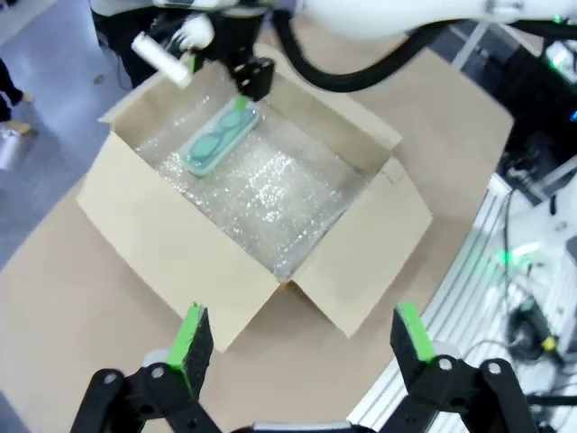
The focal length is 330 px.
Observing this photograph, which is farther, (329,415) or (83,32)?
(83,32)

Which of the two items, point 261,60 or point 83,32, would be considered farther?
point 83,32

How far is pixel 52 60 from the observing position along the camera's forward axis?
1.673m

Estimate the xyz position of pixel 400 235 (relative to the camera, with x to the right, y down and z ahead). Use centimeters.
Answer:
(16.7, 2.1, 46.6)

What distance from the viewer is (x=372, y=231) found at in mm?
443

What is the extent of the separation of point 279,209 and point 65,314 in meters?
0.395

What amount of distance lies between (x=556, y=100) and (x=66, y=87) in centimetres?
283.9

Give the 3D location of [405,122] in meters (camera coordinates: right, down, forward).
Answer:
(0.239, -0.203, 0.618)

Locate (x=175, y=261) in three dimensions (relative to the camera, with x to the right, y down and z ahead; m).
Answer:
(-0.149, 0.052, 0.413)

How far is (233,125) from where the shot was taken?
1.736 feet

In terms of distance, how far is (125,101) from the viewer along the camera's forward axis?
50.3 centimetres

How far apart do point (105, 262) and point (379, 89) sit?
621 mm

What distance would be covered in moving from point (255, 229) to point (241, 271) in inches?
4.61

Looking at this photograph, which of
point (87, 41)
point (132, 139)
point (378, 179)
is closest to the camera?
point (378, 179)

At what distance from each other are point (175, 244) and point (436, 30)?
1.253ft

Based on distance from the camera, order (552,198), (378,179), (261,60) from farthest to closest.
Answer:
(552,198) > (378,179) > (261,60)

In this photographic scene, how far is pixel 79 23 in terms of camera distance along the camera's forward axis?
5.973ft

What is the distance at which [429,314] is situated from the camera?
2.122 feet

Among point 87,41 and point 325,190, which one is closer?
point 325,190

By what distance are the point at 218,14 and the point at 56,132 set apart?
70.05 inches

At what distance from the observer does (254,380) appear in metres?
0.434

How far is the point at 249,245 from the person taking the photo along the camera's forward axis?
492 mm

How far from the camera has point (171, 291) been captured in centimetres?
41.4
